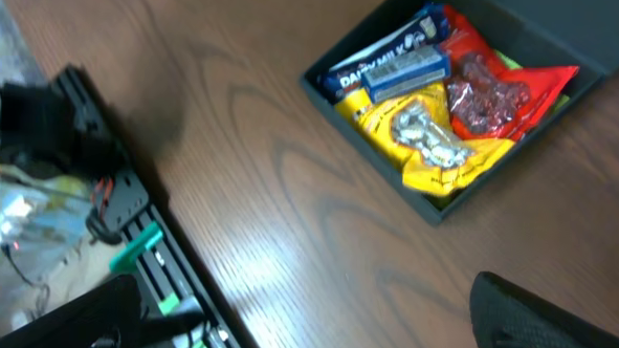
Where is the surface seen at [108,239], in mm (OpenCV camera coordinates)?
(-256, 84, 423)

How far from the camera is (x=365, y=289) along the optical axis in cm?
36.1

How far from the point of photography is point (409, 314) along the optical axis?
1.133 ft

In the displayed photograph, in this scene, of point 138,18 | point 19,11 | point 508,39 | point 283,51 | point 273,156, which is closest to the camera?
point 508,39

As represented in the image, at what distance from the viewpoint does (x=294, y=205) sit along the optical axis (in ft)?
1.323

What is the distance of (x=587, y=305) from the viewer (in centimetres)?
31.4

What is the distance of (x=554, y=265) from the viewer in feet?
1.071

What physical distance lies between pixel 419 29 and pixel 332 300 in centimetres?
29.5

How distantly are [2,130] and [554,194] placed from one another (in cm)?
53.7

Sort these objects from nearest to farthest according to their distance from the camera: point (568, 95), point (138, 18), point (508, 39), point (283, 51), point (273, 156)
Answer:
point (568, 95) < point (508, 39) < point (273, 156) < point (283, 51) < point (138, 18)

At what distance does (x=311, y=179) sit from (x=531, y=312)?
34.0 cm

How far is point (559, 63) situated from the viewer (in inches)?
12.17

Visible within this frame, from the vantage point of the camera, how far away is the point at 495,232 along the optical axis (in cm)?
34.6

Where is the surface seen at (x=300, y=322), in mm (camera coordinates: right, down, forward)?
(-10, 162, 369)

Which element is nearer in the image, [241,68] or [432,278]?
[432,278]

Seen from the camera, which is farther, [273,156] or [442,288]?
[273,156]

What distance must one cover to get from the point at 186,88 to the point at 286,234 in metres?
0.260

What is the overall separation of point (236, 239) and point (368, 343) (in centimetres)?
18.7

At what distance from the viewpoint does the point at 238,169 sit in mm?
434

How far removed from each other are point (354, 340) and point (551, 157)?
27.5 centimetres

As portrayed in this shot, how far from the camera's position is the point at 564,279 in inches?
12.68

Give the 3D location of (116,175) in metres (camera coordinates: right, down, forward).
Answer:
(-0.256, 0.002, 0.443)

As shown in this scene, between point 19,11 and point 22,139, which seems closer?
point 22,139
